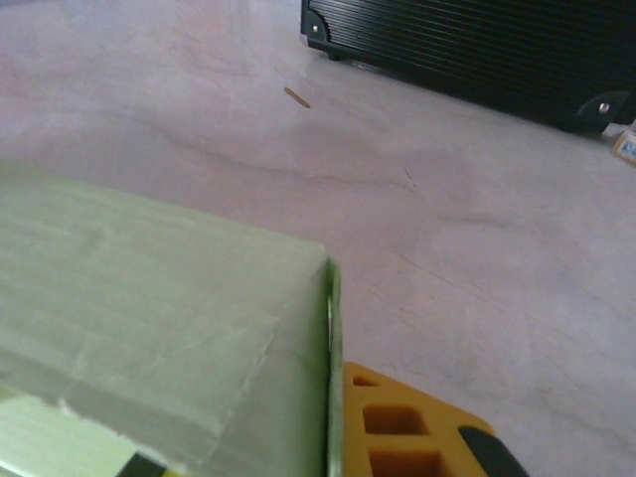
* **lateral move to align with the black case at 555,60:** 17.6 centimeters to the right
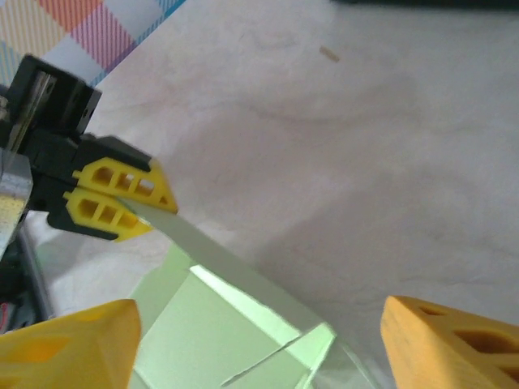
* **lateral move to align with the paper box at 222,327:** 3.3 centimeters to the left
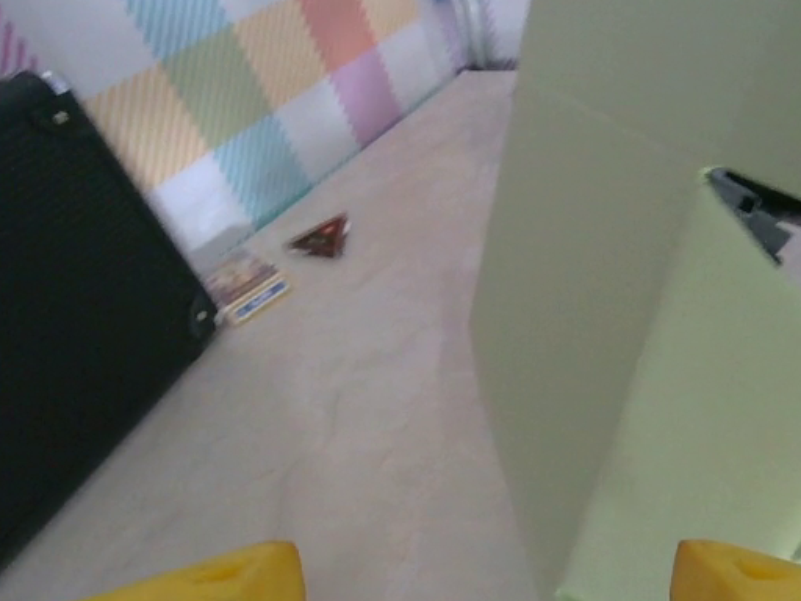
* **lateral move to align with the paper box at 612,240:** 3.5 centimeters to the right
